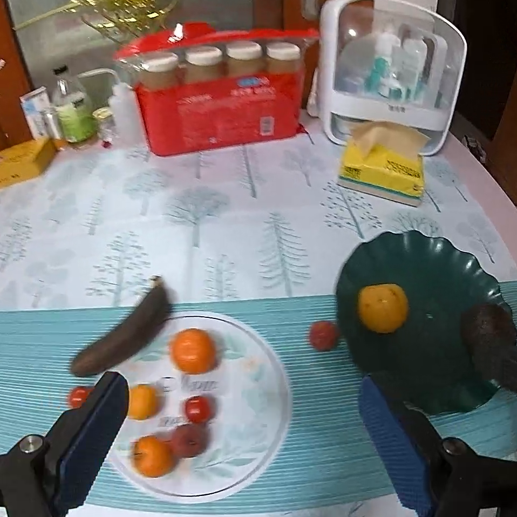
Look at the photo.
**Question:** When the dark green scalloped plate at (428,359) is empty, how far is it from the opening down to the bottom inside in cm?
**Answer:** Approx. 2 centimetres

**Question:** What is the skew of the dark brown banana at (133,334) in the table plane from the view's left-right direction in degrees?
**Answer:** Approx. 55°

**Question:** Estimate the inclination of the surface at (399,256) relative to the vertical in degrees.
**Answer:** Approx. 67°

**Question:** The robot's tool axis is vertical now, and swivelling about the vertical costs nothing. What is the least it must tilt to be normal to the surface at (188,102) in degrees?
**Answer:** Approx. 85°

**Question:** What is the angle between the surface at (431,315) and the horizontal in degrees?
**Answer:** Approx. 1°

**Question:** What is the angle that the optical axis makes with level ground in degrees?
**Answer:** Approx. 50°

